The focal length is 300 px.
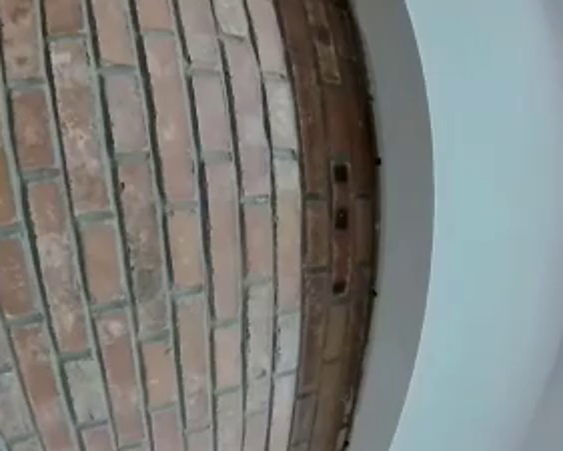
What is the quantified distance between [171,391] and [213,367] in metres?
0.077

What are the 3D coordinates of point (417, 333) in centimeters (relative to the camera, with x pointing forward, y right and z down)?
(50.5, 23.0, 15.7)

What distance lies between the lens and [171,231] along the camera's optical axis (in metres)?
0.390

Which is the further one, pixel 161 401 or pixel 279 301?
pixel 279 301

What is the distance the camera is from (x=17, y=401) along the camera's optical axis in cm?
24.2

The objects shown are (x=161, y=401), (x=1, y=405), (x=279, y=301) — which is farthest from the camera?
(x=279, y=301)

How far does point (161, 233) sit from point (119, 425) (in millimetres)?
296

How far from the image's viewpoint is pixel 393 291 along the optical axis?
55.2 centimetres

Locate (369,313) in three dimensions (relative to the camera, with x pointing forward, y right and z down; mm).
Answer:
(629, 181, 163)

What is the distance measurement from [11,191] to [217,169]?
0.269 meters

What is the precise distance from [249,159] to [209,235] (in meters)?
0.126

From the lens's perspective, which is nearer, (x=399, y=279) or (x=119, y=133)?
(x=119, y=133)

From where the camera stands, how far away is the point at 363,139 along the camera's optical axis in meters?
0.608

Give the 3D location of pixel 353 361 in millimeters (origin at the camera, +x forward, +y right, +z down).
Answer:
(616, 161, 261)

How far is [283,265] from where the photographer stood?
49.9 cm

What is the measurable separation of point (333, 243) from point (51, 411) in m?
0.527

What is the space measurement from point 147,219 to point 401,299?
426 mm

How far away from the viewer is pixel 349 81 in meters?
0.595

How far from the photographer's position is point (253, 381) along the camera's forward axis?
0.474 metres

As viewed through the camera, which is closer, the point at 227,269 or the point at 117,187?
the point at 117,187

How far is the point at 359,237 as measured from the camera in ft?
1.970

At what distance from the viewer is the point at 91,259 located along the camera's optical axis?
32.3 centimetres

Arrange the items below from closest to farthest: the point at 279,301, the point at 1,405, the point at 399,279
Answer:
the point at 1,405 → the point at 279,301 → the point at 399,279
